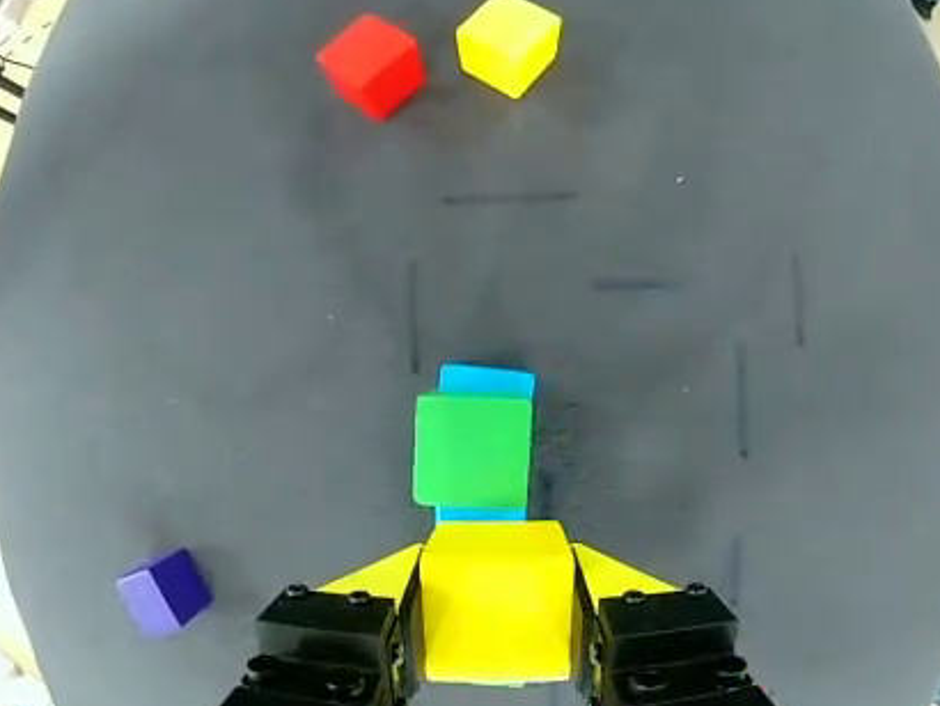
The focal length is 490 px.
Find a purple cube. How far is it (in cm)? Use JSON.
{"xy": [166, 592], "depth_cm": 15.1}
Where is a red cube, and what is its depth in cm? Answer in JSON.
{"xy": [370, 60], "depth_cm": 15.0}
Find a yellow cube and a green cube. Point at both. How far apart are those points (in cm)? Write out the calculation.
Yellow cube: pixel (507, 37), depth ~ 15.0 cm
Green cube: pixel (471, 438), depth ~ 12.3 cm
Gap across the image ~ 14.4 cm
Depth gap = 15.0 - 12.3 = 2.7 cm
Straight-line distance = sqrt(gap across the image**2 + depth gap**2) = sqrt(14.4**2 + 2.7**2) = 14.7 cm
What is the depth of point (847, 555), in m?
0.18
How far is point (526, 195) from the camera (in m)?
0.18
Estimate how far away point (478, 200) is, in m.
0.18
